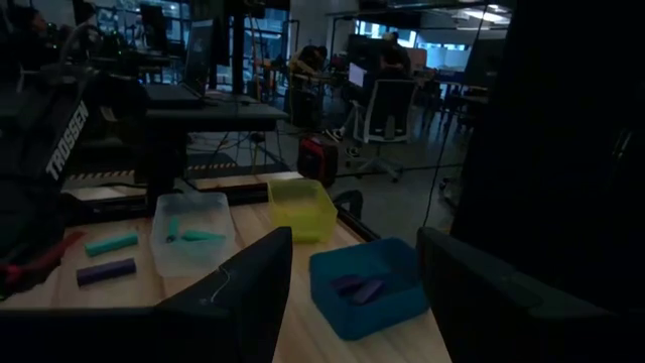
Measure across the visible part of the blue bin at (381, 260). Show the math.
Actual size ≈ 14.1 cm
Opposite edges: (356, 245), (376, 330)
Size in the image = √((376 - 356)² + (330 - 245)²) = 87 px
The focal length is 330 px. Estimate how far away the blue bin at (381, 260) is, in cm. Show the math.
Distance = focal length · actual size / size in the image = 330 · 14.1 / 87 = 53.5 cm
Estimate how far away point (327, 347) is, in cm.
42.9
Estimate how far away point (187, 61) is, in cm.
119.1
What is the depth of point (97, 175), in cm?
83.5
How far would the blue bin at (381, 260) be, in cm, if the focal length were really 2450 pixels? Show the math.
Distance = focal length · actual size / size in the image = 2450 · 14.1 / 87 = 397.1 cm
